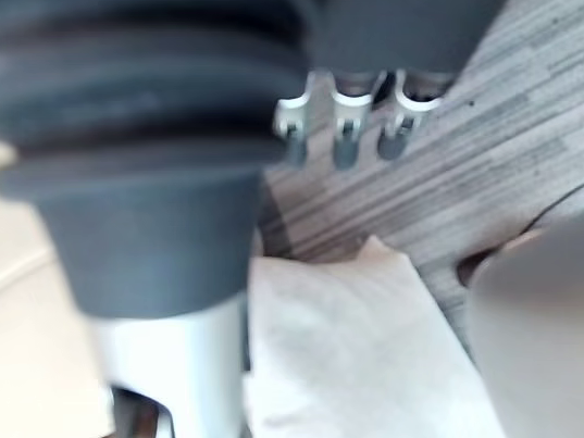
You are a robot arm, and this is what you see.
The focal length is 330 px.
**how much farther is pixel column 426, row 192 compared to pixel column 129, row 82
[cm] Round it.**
That's about 55 centimeters.

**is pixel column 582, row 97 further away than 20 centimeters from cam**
yes

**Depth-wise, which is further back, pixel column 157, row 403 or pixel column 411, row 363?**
Pixel column 411, row 363 is further away.

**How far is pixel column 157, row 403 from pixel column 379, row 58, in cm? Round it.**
Best guess: 8 centimeters.

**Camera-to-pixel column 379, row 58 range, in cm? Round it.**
Looks like 7 centimeters.

